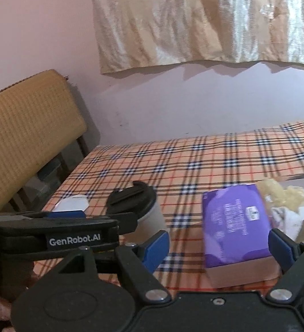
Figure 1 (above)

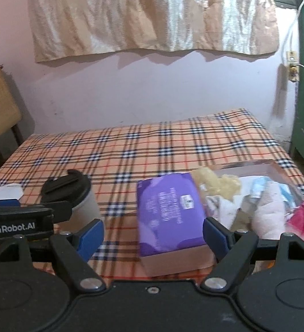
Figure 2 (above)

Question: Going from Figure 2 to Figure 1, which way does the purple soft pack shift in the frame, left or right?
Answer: right

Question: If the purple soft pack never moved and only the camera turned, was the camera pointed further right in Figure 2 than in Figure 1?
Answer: yes

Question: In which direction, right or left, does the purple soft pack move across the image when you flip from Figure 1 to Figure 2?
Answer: left

